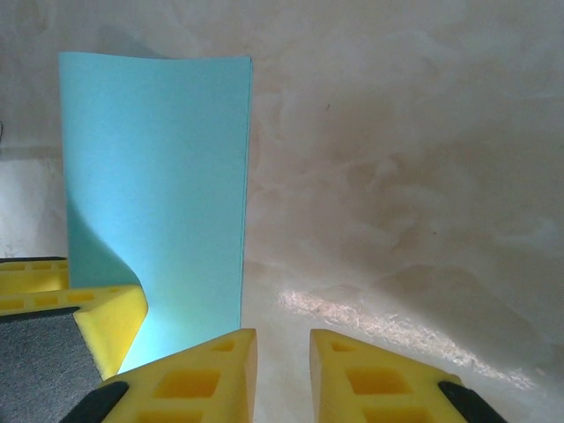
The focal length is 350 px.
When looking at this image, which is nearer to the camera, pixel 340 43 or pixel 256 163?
pixel 340 43

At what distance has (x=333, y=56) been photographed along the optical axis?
4.09 inches

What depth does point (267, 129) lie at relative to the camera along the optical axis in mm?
121

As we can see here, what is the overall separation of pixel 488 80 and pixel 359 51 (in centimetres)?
3.5

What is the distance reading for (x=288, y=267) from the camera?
0.127m

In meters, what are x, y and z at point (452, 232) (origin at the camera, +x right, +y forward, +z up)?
(0.047, 0.095, -0.005)

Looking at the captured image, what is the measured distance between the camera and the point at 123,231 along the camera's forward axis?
15.6 centimetres

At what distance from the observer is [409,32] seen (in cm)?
9.2

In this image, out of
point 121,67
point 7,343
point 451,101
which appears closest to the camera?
point 451,101

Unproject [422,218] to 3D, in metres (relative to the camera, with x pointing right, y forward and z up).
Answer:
(0.040, 0.098, -0.001)

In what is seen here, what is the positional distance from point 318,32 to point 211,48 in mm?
44

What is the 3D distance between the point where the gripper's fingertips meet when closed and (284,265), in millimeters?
38

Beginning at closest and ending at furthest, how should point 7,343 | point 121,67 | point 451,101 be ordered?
point 451,101 < point 7,343 < point 121,67

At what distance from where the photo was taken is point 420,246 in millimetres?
100

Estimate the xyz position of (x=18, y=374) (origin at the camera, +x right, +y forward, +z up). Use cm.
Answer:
(-9.0, 11.7, -5.4)

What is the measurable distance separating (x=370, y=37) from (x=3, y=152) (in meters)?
0.265

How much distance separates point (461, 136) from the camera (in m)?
0.089

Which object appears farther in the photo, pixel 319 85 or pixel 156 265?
pixel 156 265

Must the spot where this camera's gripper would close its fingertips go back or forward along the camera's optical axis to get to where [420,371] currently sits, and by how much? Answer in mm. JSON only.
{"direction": "back", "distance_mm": 26}

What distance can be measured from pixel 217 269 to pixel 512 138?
4.36 inches

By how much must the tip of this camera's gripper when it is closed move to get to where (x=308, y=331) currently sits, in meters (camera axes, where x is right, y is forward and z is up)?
(0.009, 0.033, -0.007)

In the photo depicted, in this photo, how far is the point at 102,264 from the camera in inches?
6.24

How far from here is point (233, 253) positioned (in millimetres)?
139

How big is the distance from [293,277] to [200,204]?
0.049 meters

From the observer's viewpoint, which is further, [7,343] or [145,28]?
[145,28]

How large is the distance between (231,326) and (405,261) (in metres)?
0.081

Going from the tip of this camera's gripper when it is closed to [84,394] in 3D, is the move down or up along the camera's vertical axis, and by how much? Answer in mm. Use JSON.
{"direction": "down", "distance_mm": 34}
